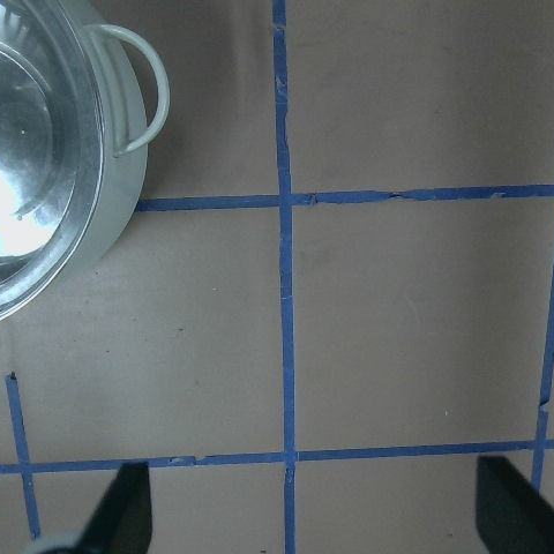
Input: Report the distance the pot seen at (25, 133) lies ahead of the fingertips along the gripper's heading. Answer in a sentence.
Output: Along where the gripper points, the separation between its tips and the pot seen at (25, 133) is 244 millimetres.
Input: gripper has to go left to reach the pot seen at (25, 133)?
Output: yes
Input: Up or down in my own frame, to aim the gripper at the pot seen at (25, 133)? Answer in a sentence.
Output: In gripper coordinates, pointing straight at the pot seen at (25, 133) requires the gripper to move up.
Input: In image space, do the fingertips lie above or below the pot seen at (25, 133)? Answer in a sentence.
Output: The fingertips appear below the pot seen at (25, 133) in the image.
